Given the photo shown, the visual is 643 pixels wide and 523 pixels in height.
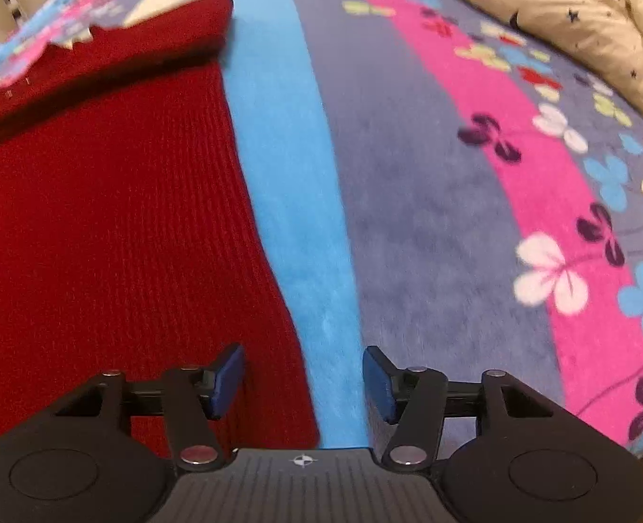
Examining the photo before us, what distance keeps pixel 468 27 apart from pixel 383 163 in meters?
0.379

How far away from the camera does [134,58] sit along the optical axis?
0.280m

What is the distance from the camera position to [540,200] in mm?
234

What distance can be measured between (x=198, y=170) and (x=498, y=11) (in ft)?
1.867

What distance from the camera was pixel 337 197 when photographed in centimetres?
22.8

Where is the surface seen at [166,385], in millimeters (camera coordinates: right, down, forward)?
(-40, 32, 82)

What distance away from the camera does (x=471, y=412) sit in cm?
8.6

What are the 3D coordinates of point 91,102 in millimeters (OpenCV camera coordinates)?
(-236, -168, 286)

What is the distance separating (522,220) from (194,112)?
0.266 meters

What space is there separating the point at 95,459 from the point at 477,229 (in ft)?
0.759

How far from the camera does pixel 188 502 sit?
4.3 centimetres

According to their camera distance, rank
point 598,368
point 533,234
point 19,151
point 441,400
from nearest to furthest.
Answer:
point 441,400
point 598,368
point 533,234
point 19,151

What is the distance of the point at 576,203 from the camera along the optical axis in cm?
23.6

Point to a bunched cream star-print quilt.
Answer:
(592, 13)

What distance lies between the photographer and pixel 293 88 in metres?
0.294

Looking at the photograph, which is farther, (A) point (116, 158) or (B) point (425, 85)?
(B) point (425, 85)

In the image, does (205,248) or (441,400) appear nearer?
(441,400)

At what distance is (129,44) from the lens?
0.300m
